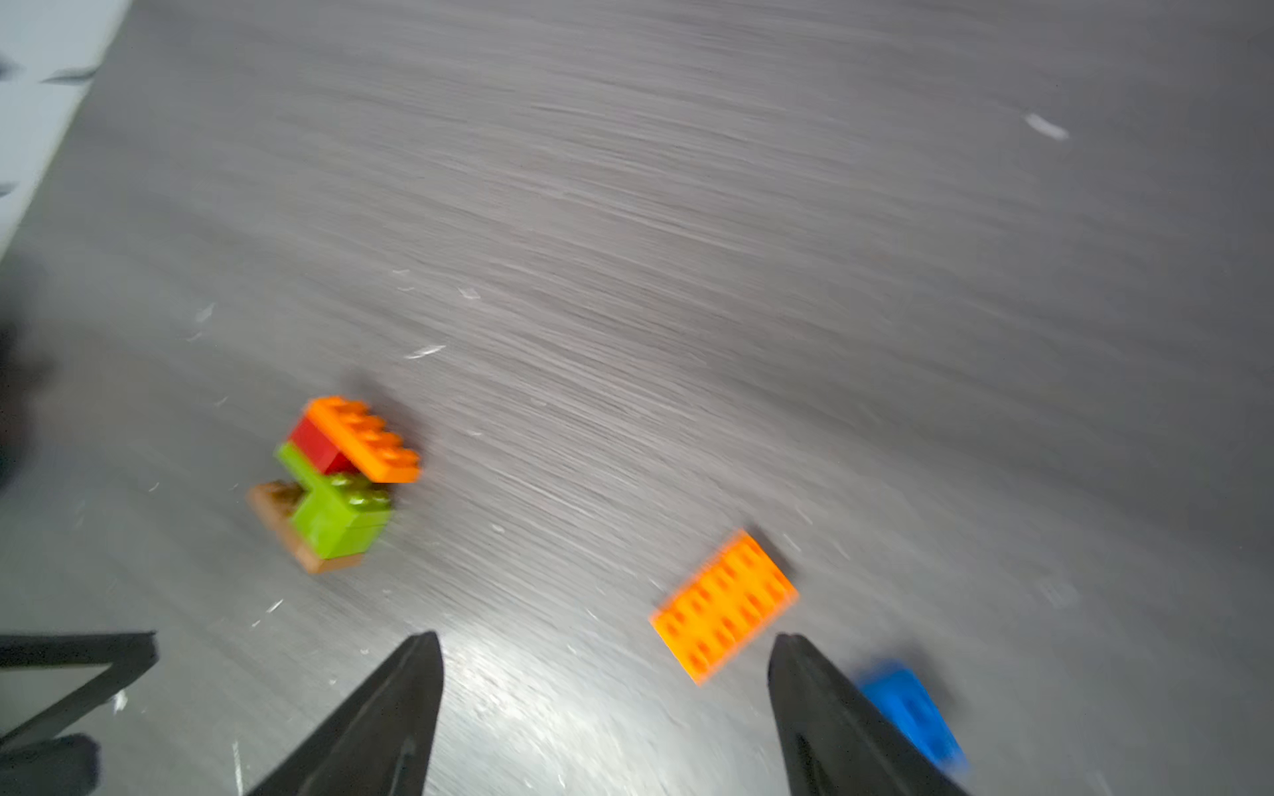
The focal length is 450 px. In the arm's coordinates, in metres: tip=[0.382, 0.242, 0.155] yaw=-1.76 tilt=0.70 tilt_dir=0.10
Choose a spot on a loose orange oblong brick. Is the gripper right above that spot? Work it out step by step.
Loose orange oblong brick: at (725, 606)
Spot straight below the gripper: (685, 565)
Error right in the picture: about 0.019 m
Error up in the picture: about -0.016 m
Picture right, in the arm's axes = (cos(yaw), sin(yaw)) = (cos(-1.76), sin(-1.76)) = (-0.188, -0.982)
Picture up, in the arm's axes = (-sin(yaw), cos(yaw)) = (0.982, -0.188)
Move = error right * picture right + error up * picture up = 0.019 * (-0.188, -0.982) + (-0.016) * (0.982, -0.188) = (-0.019, -0.016) m
New position = tip + move = (0.382, 0.242) + (-0.019, -0.016) = (0.363, 0.226) m
Distance to move = sqrt((-0.019)^2 + (-0.016)^2) = 0.025 m
Lined up (within 0.02 m)? 0.025 >= 0.02, so no
